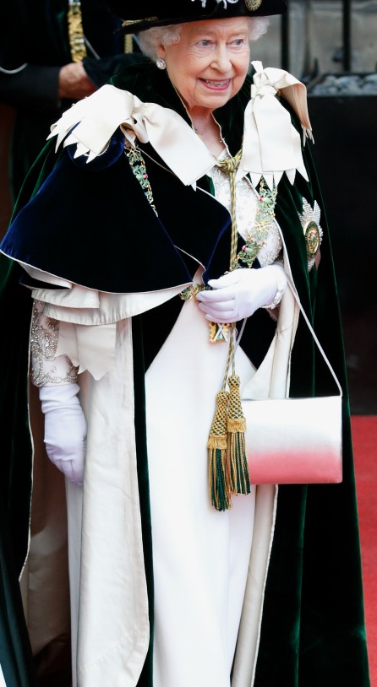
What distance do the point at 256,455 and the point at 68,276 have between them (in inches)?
19.2

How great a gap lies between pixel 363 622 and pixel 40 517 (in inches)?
25.6

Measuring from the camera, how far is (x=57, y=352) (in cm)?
616

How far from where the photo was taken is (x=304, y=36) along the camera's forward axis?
16.4m

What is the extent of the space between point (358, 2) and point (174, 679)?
34.4 ft

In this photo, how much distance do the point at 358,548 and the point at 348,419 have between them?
270mm

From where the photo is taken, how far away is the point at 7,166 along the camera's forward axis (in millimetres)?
10710

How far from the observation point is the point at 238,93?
21.2 feet

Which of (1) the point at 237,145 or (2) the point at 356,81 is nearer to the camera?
(1) the point at 237,145

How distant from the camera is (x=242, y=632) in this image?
6.47m

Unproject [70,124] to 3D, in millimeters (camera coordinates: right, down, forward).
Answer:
(-210, -390, 6140)

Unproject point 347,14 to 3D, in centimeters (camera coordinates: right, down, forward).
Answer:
(63, -131, 1371)

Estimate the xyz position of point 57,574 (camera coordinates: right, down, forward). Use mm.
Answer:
(-251, 444, 6627)

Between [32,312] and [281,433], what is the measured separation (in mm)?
516

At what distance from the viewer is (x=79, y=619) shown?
20.3 ft

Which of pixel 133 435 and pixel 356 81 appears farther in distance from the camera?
pixel 356 81

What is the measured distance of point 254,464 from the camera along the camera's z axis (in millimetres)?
6165

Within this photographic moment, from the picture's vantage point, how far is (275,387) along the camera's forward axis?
6359 mm

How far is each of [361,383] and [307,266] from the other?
271 inches

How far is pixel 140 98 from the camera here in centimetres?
629

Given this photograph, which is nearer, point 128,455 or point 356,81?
point 128,455
